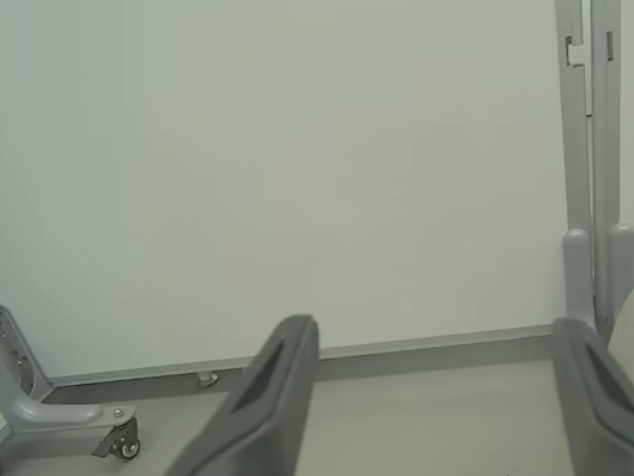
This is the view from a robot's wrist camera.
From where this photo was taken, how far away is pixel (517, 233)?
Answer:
0.85 meters.
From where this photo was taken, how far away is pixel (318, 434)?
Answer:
0.91 meters.
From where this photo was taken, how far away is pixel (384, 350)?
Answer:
0.97 meters.
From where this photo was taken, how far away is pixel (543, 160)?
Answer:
0.80 meters.
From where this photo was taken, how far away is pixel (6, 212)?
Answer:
1.02 meters.
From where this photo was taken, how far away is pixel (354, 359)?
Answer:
1.09 meters.
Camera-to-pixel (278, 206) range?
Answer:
0.92 meters.
